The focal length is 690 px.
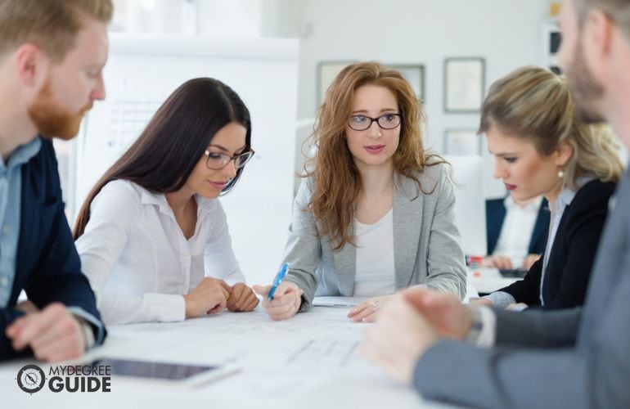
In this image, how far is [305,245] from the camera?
81.4 inches

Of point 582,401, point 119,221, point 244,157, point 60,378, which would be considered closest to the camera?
point 582,401

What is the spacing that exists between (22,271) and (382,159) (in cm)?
112

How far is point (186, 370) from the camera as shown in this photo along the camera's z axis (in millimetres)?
1061

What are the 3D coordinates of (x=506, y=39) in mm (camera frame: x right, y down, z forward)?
(1681, -1444, 6012)

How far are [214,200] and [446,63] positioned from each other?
442cm

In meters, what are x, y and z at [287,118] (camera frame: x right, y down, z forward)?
(-0.12, -0.39, 3.12)

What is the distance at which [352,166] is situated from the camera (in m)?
2.21

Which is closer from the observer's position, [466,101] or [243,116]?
[243,116]

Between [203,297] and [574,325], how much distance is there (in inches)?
34.5

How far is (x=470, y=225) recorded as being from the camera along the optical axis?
3.08 metres

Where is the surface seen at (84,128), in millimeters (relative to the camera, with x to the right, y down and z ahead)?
(-1024, -336, 3051)

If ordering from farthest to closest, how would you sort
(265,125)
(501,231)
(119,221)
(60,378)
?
(501,231) > (265,125) > (119,221) > (60,378)

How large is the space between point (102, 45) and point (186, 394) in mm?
698

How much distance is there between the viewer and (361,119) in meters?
2.10

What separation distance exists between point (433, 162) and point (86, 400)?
57.9 inches

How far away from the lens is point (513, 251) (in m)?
4.09

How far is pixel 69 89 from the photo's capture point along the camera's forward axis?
1.24 meters

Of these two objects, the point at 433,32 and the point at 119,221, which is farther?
the point at 433,32

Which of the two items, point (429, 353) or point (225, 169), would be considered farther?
point (225, 169)

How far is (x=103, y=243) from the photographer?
1.61 meters

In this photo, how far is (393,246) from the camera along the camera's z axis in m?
2.10

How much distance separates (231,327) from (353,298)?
639mm
